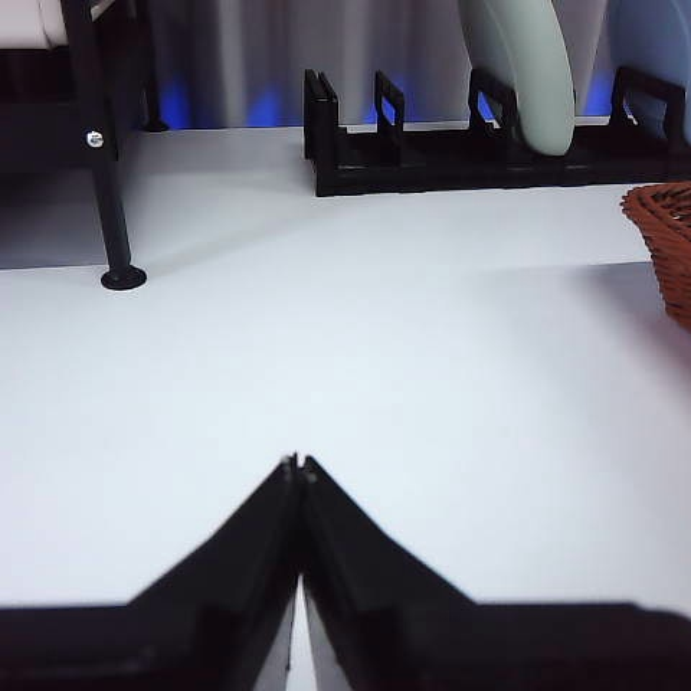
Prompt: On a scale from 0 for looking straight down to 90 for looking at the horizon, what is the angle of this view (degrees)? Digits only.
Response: 56

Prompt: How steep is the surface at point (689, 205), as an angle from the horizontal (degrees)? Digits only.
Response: 70

